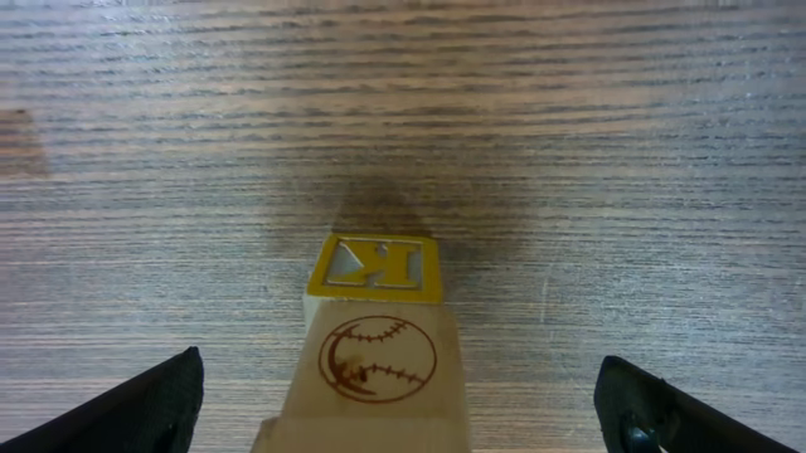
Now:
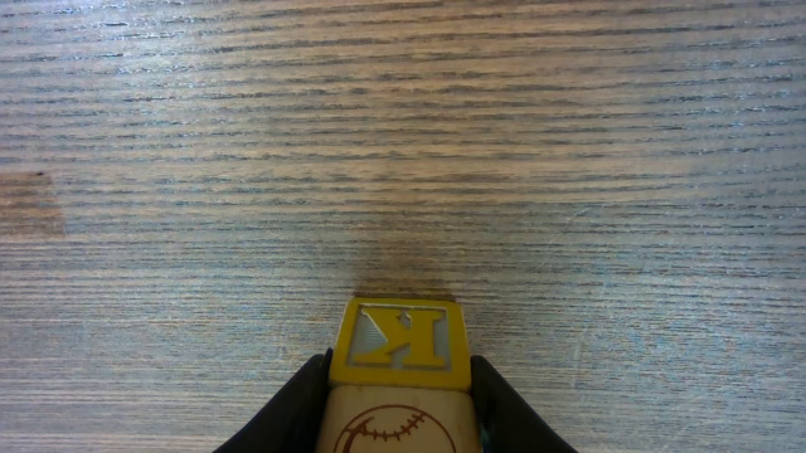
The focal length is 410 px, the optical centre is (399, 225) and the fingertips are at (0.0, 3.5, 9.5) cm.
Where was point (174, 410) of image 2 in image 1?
[161, 353]
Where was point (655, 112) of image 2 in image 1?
[613, 42]
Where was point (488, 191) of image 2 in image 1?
[454, 124]
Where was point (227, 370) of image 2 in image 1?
[211, 311]
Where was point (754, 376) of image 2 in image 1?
[712, 308]
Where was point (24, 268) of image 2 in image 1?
[9, 209]
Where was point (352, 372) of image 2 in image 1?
[329, 290]
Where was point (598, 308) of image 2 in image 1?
[564, 242]
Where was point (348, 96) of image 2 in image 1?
[318, 28]
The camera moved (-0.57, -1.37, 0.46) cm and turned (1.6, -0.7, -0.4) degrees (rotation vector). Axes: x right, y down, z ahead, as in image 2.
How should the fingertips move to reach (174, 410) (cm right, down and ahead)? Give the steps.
Match in image 1: (161, 353)
Lens distortion: small
Corrected for the turn = (161, 353) rotated by (-1.6, 0.7, 0.4) degrees = (165, 363)
Disparity in y = 363 - 410 = -47 px
Pixels from centre = 363 - 225 = 138 px
Depth = (focal length × move down - pixels from centre × move ahead) / disparity = (410 × (-1.37) - 138 × 0.46) / (-47) = (-561.7 - 63.48) / (-47) = -625.18 / (-47) = 13.3 cm
Right of the camera = (x - centre x) × depth / focal length = (174 - 399) × 13.3 / 410 = -7.3 cm
Down from the camera = (y - centre y) × depth / focal length = (410 - 225) × 13.3 / 410 = 6.0 cm
Offset = (right, down, depth) - fingertips = (-7.3, 6.0, 13.3) - (0.0, 3.5, 9.5) = (-7.3, 2.5, 3.8) cm
Would the fingertips close on that exact spot? no
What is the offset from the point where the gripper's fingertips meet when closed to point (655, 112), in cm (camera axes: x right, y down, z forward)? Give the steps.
Match in image 1: (613, 42)
Lens distortion: small
Corrected for the turn = (613, 42) rotated by (-1.6, 0.7, 0.4) degrees = (618, 56)
Disparity in y = 56 - 112 = -56 px
Pixels from centre = 56 - 225 = -169 px
Depth = (focal length × move down - pixels from centre × move ahead) / disparity = (410 × (-1.37) - (-169) × 0.46) / (-56) = (-561.7 - (-77.74)) / (-56) = -483.96 / (-56) = 8.6 cm
Right of the camera = (x - centre x) × depth / focal length = (655 - 399) × 8.6 / 410 = 5.4 cm
Down from the camera = (y - centre y) × depth / focal length = (112 - 225) × 8.6 / 410 = -2.4 cm
Offset = (right, down, depth) - fingertips = (5.4, -2.4, 8.6) - (0.0, 3.5, 9.5) = (5.4, -5.9, -0.9) cm
Would the fingertips close on that exact spot? no
